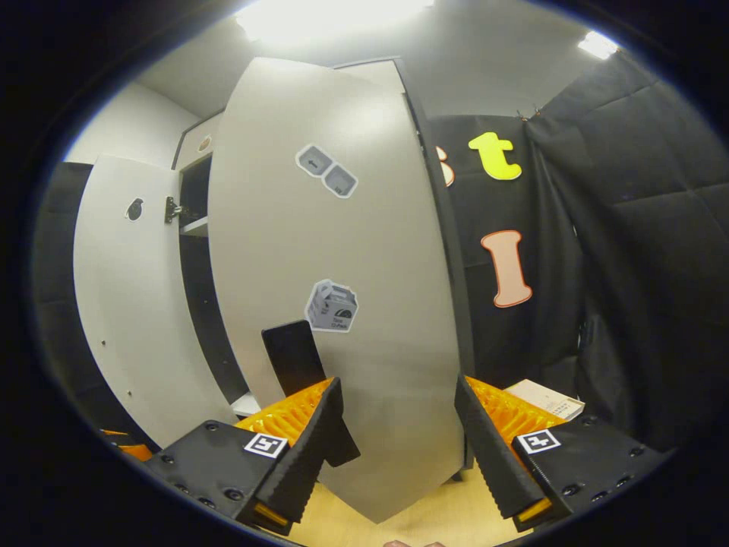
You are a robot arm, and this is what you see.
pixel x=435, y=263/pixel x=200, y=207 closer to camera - pixel x=435, y=263
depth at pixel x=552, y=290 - 709 millimetres
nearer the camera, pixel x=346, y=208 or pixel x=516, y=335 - pixel x=346, y=208
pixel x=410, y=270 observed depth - 275 millimetres
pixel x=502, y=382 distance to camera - 713 millimetres
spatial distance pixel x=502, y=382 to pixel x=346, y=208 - 878 millimetres
